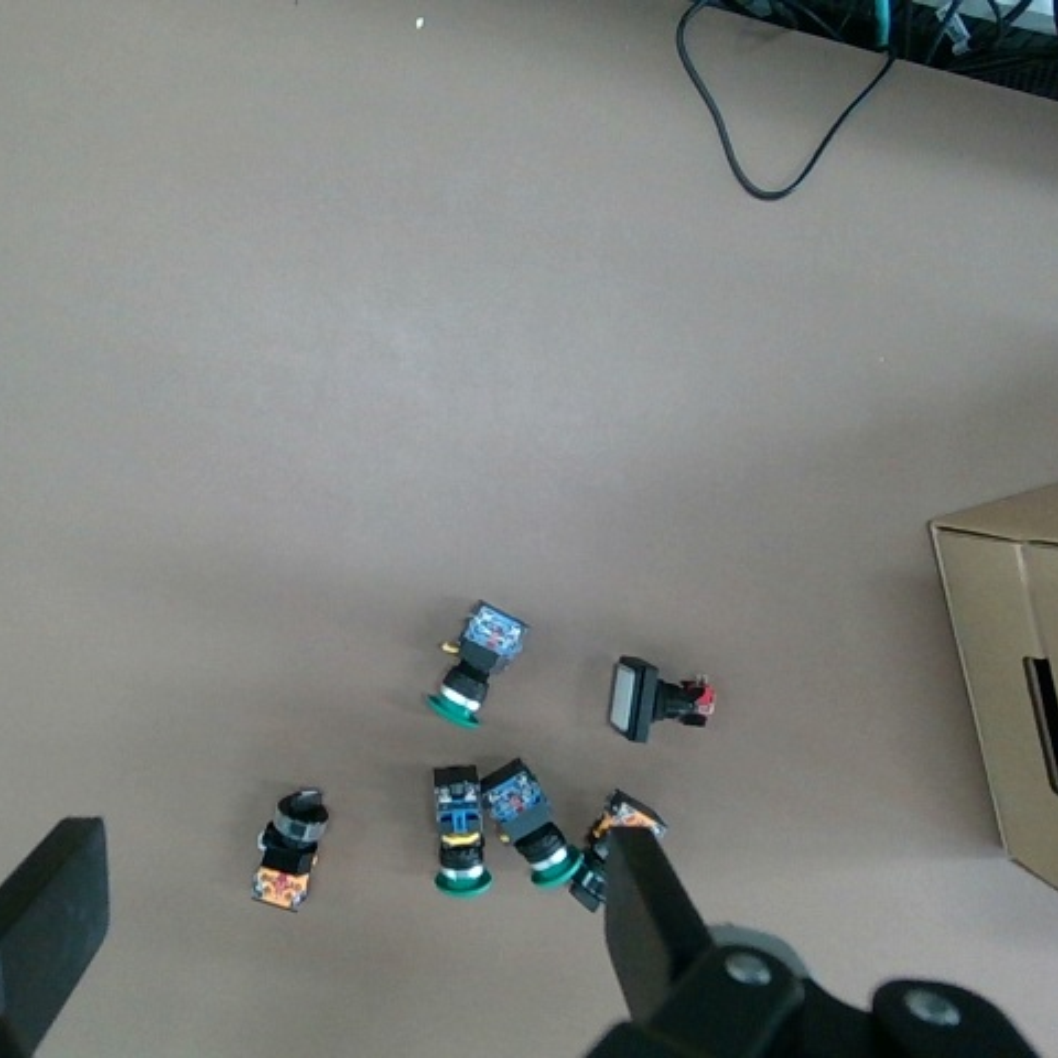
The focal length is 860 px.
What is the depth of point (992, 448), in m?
0.564
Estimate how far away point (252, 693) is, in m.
0.575
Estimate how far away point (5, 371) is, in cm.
55.9
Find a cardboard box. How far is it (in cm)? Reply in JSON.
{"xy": [1030, 563], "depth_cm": 47.3}
